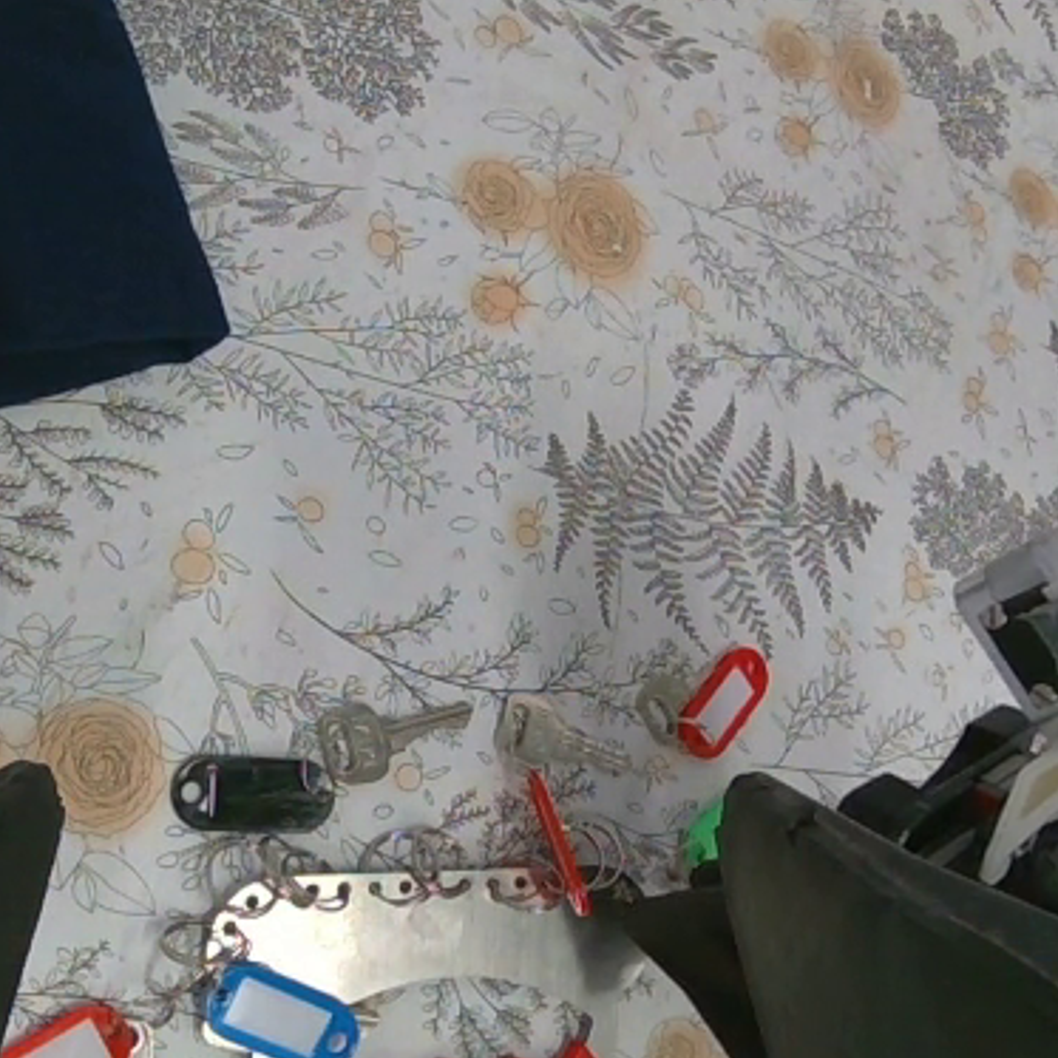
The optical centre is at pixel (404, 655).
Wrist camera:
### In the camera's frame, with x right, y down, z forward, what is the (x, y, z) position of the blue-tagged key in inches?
(-1.6, 4.0, 12.3)

